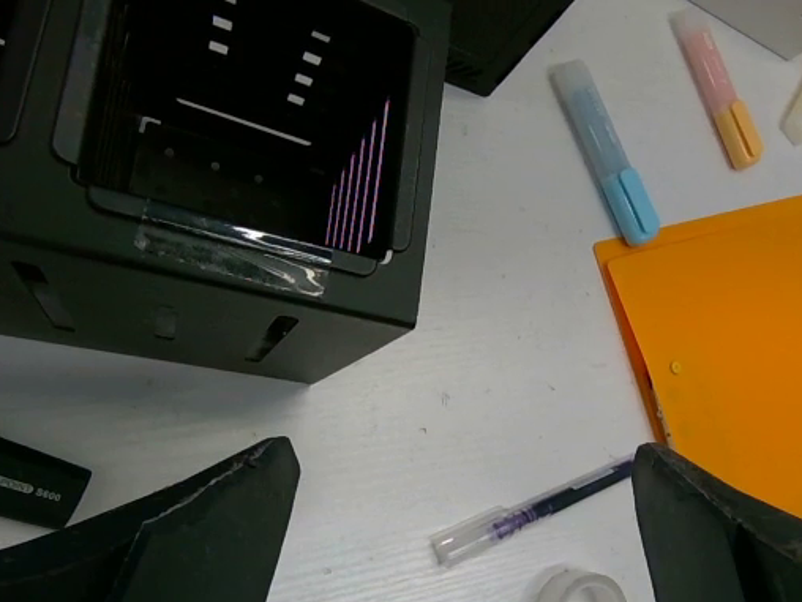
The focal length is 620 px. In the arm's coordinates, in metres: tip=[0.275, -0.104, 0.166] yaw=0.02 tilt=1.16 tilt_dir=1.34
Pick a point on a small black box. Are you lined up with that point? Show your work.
Small black box: pixel (30, 482)
Going straight down, the gripper lands at: (309, 482)
Error right in the image ≈ -0.103 m
Error up in the image ≈ -0.003 m
Image right, in the arm's axes = (cos(yaw), sin(yaw)) = (cos(0.02), sin(0.02)) = (1.000, 0.020)
Image up, in the arm's axes = (-sin(yaw), cos(yaw)) = (-0.020, 1.000)
Move = error right * image right + error up * image up = -0.103 * (1.000, 0.020) + (-0.003) * (-0.020, 1.000) = (-0.103, -0.005) m
Goal = tip + move = (0.275, -0.104) + (-0.103, -0.005) = (0.172, -0.109) m
Distance to move = sqrt((-0.103)^2 + (-0.005)^2) = 0.103 m
Lined up (within 0.02 m)? 0.103 >= 0.02, so no
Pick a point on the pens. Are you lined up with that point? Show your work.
Pens: pixel (535, 509)
Going straight down, the gripper lands at: (309, 482)
Error right in the image ≈ 0.118 m
Error up in the image ≈ -0.011 m
Image right, in the arm's axes = (cos(yaw), sin(yaw)) = (cos(0.02), sin(0.02)) = (1.000, 0.020)
Image up, in the arm's axes = (-sin(yaw), cos(yaw)) = (-0.020, 1.000)
Move = error right * image right + error up * image up = 0.118 * (1.000, 0.020) + (-0.011) * (-0.020, 1.000) = (0.118, -0.009) m
Goal = tip + move = (0.275, -0.104) + (0.118, -0.009) = (0.393, -0.113) m
Distance to move = sqrt(0.118^2 + (-0.009)^2) = 0.118 m
Lined up (within 0.02 m)? 0.118 >= 0.02, so no
